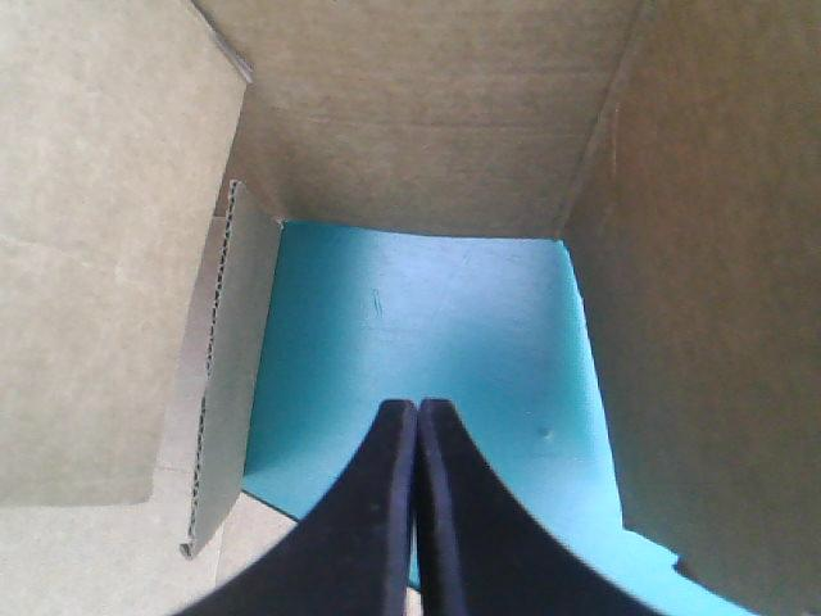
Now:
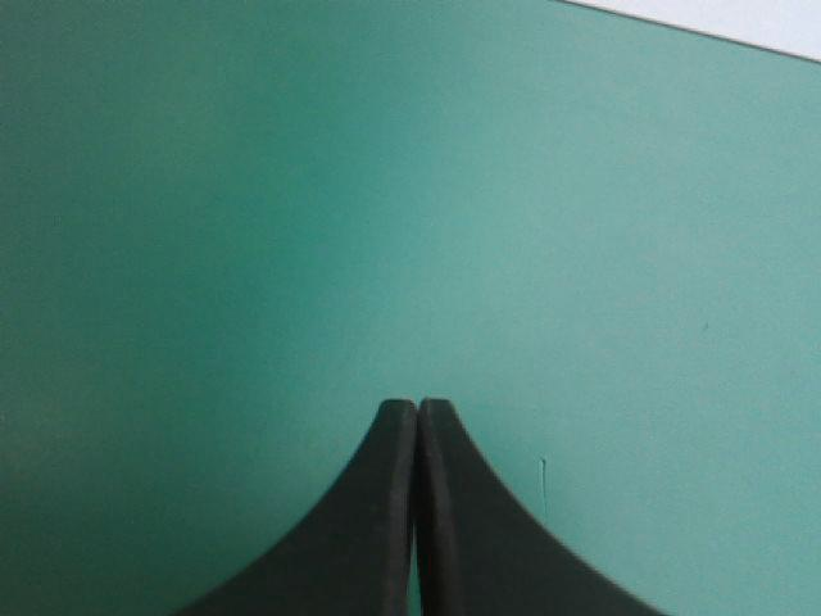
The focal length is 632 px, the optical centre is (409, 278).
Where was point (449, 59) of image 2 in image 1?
out of view
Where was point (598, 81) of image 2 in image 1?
out of view
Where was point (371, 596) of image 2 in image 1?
on the gripper
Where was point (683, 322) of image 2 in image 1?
out of view
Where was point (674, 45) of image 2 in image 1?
out of view
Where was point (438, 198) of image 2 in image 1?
out of view
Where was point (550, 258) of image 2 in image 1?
out of view
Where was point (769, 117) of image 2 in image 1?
out of view
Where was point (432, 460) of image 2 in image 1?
on the gripper
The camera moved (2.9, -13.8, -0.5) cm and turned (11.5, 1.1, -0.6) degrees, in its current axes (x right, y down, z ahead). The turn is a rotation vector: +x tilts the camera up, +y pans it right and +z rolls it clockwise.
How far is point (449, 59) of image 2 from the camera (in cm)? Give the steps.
Same point in image 1: out of view, so can't triangulate
Depth by eye ≈ 31.4 cm
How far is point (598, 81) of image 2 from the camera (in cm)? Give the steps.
Same point in image 1: out of view, so can't triangulate
Depth by eye ≈ 30.3 cm
